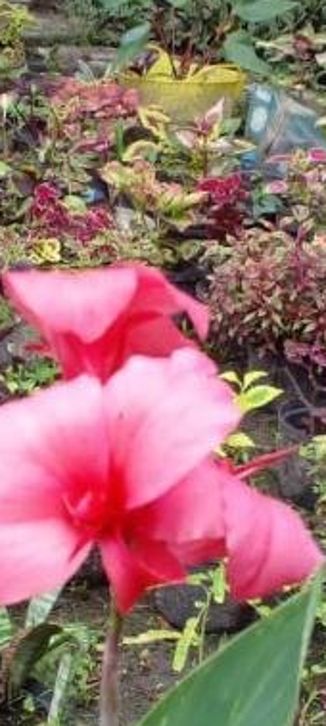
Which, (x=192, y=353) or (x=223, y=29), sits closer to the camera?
(x=192, y=353)

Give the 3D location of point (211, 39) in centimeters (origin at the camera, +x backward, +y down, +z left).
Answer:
(-734, -158, -24)

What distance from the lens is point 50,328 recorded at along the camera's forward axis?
0.86 meters

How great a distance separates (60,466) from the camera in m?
0.80

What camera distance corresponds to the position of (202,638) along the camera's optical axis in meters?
2.86

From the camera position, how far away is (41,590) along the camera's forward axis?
2.45 feet

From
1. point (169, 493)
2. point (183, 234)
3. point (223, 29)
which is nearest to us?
point (169, 493)

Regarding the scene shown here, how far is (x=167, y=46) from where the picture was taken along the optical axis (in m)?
7.21

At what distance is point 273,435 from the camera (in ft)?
13.4

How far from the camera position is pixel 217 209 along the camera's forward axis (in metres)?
4.64

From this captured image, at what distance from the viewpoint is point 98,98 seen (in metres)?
5.04

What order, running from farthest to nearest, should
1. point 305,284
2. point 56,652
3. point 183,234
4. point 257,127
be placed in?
point 257,127
point 183,234
point 305,284
point 56,652

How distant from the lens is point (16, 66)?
578cm

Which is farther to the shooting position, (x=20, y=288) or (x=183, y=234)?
(x=183, y=234)

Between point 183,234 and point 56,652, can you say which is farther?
point 183,234

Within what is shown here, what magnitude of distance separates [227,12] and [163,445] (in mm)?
7023

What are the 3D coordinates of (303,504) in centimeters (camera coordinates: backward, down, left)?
(-376, 36, -36)

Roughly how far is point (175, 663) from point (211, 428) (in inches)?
73.8

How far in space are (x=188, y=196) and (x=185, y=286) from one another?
356mm

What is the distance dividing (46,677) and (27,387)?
89 centimetres

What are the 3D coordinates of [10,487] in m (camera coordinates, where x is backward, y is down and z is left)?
(-0.78, 0.07, 0.08)

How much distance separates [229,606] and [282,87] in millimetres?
3684

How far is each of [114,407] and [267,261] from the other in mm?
3184
